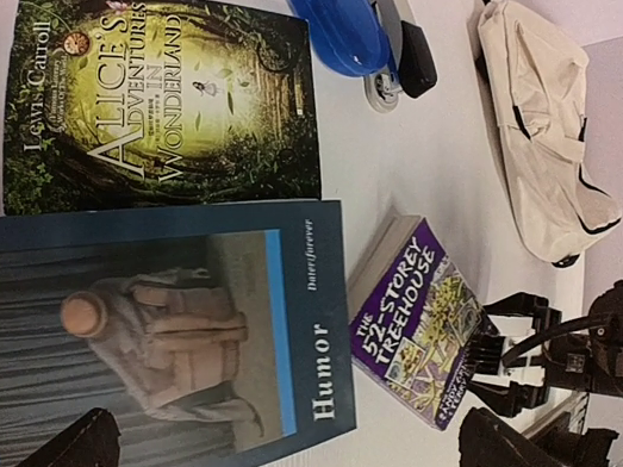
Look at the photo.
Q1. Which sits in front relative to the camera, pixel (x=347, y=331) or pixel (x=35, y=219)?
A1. pixel (x=35, y=219)

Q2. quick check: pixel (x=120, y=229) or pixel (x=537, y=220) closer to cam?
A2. pixel (x=120, y=229)

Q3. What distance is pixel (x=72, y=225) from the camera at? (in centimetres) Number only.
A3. 18.3

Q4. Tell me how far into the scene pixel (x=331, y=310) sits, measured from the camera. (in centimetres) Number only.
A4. 27.1

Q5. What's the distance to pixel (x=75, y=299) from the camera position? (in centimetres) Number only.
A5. 18.2

